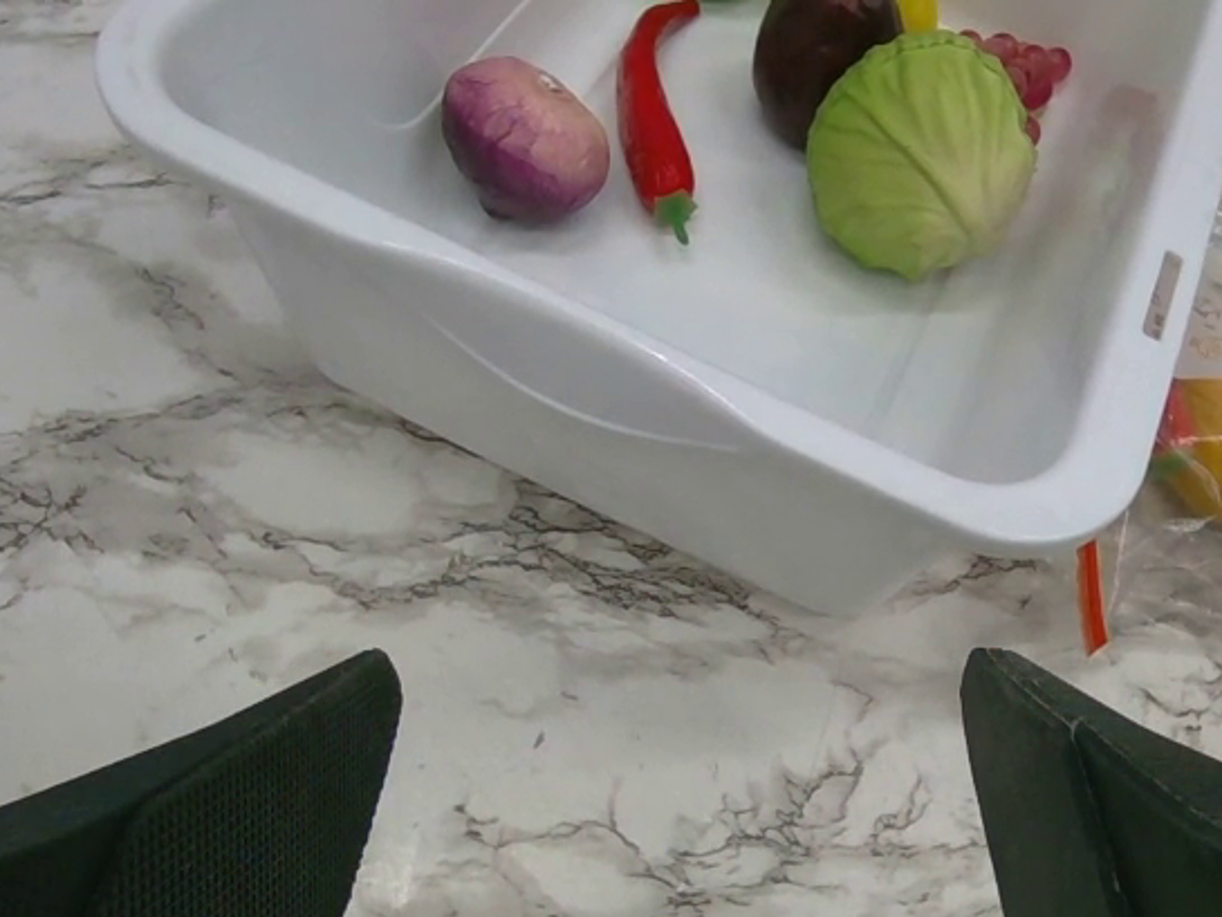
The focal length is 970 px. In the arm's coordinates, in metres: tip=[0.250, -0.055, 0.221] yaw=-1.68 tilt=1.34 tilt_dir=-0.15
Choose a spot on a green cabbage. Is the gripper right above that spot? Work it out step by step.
Green cabbage: at (918, 128)
Going straight down, the gripper lands at: (608, 871)
Error right in the image ≈ 0.108 m
Error up in the image ≈ 0.278 m
Image right, in the arm's axes = (cos(yaw), sin(yaw)) = (cos(-1.68), sin(-1.68)) = (-0.109, -0.994)
Image up, in the arm's axes = (-sin(yaw), cos(yaw)) = (0.994, -0.109)
Move = error right × image right + error up × image up = 0.108 × (-0.109, -0.994) + 0.278 × (0.994, -0.109) = (0.265, -0.138) m
Target = tip + move = (0.250, -0.055) + (0.265, -0.138) = (0.515, -0.193) m
Length of the move = √(0.265² + (-0.138)²) = 0.299 m
Lined up (within 0.02 m)? 0.299 ≥ 0.02, so no
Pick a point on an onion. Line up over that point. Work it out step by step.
Onion: at (523, 133)
Going straight down, the gripper lands at: (608, 871)
Error right in the image ≈ -0.050 m
Error up in the image ≈ 0.276 m
Image right, in the arm's axes = (cos(yaw), sin(yaw)) = (cos(-1.68), sin(-1.68)) = (-0.109, -0.994)
Image up, in the arm's axes = (-sin(yaw), cos(yaw)) = (0.994, -0.109)
Move = error right × image right + error up × image up = -0.050 × (-0.109, -0.994) + 0.276 × (0.994, -0.109) = (0.280, 0.020) m
Target = tip + move = (0.250, -0.055) + (0.280, 0.020) = (0.530, -0.035) m
Length of the move = √(0.280² + 0.020²) = 0.281 m
Lined up before the move (within 0.02 m)? 0.281 ≥ 0.02, so no
